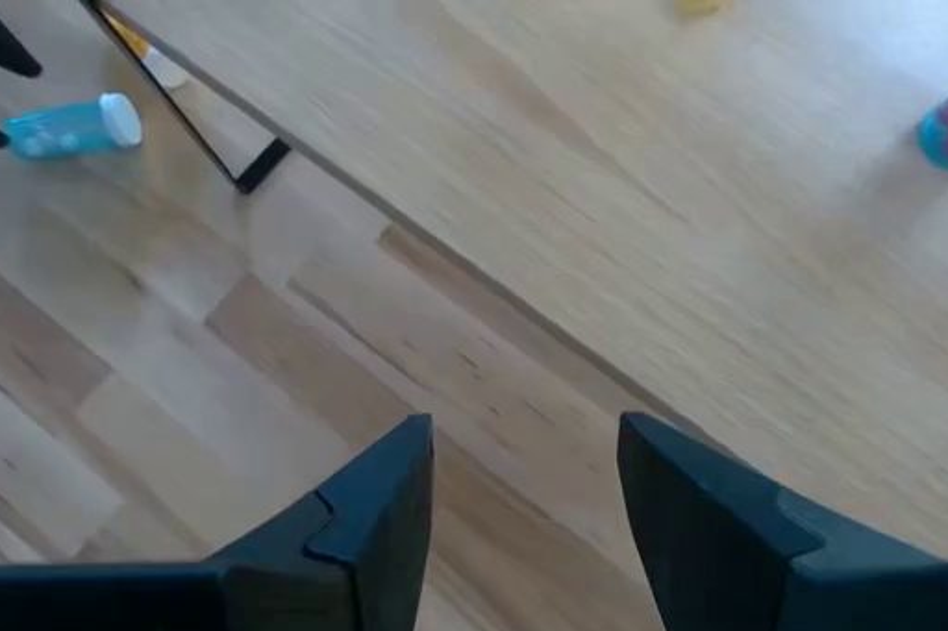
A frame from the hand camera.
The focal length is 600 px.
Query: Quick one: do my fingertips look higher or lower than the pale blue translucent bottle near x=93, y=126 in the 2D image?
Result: lower
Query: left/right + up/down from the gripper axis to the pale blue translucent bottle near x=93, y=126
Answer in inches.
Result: left: 8.7 and up: 1.9
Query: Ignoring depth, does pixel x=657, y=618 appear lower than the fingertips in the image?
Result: yes
